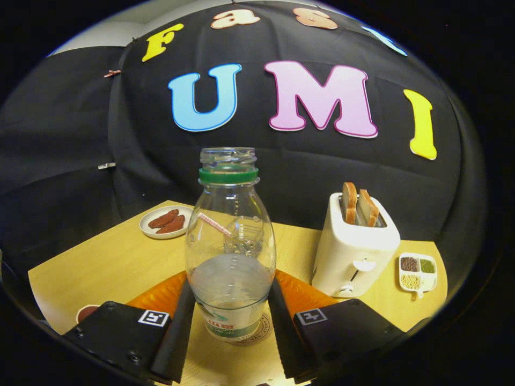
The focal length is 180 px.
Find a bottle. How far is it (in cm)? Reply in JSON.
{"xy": [229, 236], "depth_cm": 8.7}
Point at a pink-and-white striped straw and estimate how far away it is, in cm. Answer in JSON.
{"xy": [203, 216], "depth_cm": 9.1}
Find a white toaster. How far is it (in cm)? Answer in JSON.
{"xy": [358, 247], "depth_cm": 19.0}
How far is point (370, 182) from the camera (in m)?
0.42
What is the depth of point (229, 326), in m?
0.10
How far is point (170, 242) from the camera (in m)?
0.48
